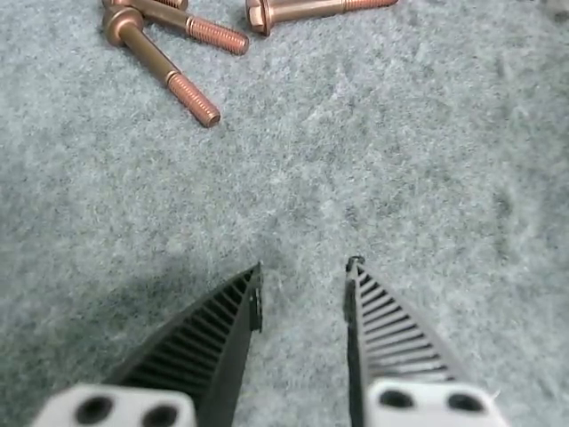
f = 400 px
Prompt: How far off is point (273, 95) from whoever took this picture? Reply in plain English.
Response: 18.8cm from the camera.

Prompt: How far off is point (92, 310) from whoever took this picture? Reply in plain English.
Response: 16.5cm from the camera.

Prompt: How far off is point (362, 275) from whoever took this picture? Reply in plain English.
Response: 12.0cm from the camera.

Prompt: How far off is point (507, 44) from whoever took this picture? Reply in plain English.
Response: 18.7cm from the camera.

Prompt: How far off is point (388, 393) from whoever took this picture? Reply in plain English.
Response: 7.4cm from the camera.

